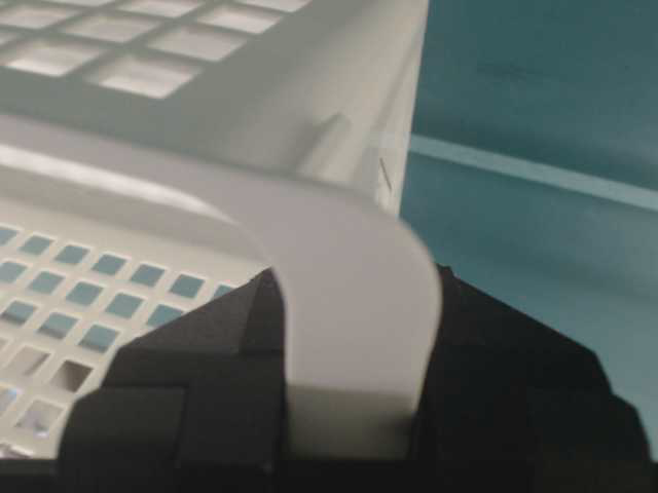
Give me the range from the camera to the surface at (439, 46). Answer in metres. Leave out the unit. 0.432
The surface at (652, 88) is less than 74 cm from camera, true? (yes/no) yes
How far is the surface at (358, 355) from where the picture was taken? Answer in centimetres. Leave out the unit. 8.7
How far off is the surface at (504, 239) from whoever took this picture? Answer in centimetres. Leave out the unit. 47.8
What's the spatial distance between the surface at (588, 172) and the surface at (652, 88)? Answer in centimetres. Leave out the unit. 6.3
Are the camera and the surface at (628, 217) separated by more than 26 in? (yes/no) no
